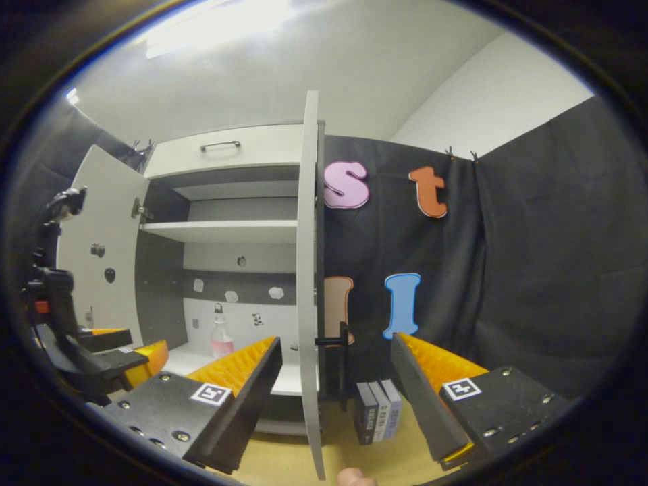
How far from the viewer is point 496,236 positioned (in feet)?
2.284

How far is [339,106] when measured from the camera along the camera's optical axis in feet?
5.851

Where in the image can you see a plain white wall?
(494, 101)

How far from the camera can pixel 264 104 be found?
5.503 ft

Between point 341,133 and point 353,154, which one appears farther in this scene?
point 341,133

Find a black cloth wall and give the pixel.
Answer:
[542, 271]

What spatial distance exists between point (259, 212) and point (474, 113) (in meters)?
1.506

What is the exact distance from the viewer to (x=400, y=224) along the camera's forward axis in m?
0.780

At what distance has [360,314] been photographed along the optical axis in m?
0.723

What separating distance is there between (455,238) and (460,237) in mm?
20

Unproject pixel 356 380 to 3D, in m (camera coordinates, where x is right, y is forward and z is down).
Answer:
(0.121, 0.678, 0.603)

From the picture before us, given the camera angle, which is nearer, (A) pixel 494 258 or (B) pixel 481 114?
(A) pixel 494 258

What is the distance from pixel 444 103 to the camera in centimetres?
123.7

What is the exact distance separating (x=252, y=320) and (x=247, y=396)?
2.275 ft

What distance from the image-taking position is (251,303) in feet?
2.304

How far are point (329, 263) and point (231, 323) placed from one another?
440 millimetres

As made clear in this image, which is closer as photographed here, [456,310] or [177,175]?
[177,175]

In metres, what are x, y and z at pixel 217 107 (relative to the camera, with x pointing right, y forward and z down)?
(-1.091, 1.586, -1.546)

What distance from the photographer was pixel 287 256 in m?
0.740
